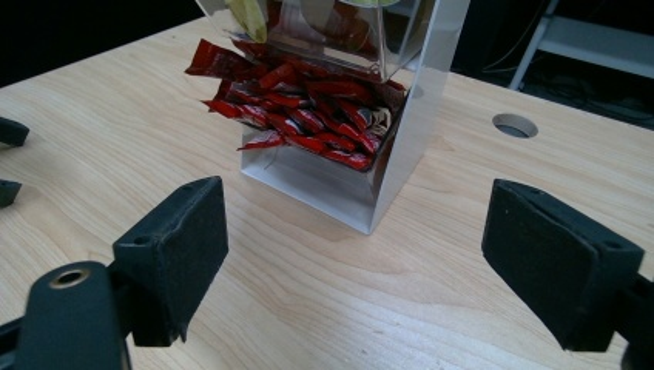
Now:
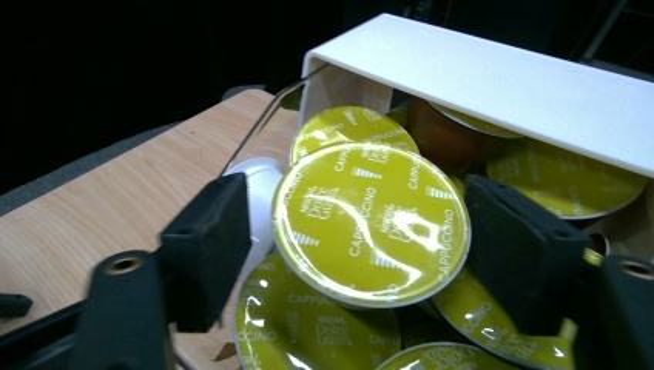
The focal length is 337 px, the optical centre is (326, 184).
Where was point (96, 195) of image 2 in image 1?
[85, 76]
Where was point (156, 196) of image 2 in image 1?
[142, 76]
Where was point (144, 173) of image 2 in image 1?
[129, 62]
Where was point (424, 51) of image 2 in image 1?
out of view
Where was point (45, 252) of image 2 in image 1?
[40, 110]
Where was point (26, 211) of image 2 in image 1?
[20, 87]
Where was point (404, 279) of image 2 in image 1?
out of view
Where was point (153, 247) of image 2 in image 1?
[140, 105]
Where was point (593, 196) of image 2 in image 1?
out of view
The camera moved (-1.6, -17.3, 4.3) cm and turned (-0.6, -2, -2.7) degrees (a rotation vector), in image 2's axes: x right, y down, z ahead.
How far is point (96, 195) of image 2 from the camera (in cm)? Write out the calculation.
In image 1: (85, 76)
Lens distortion: small
With the camera's turn undone = (85, 76) rotated by (0.6, 2, 2.7) degrees = (107, 64)
Disparity in y = 64 - 195 = -131 px
Pixels from centre = 64 - 184 = -120 px
Depth = (focal length · move down - pixels from centre · move ahead) / disparity = (337 · (-17.3) - (-120) · 4.3) / (-131) = (-5830.1 - (-516)) / (-131) = -5314.1 / (-131) = 40.6 cm
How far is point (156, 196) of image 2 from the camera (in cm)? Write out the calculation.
In image 1: (142, 76)
Lens distortion: small
With the camera's turn undone = (142, 76) rotated by (0.6, 2, 2.7) degrees = (162, 66)
Disparity in y = 66 - 196 = -130 px
Pixels from centre = 66 - 184 = -118 px
Depth = (focal length · move down - pixels from centre · move ahead) / disparity = (337 · (-17.3) - (-118) · 4.3) / (-130) = (-5830.1 - (-507.4)) / (-130) = -5322.7 / (-130) = 40.9 cm
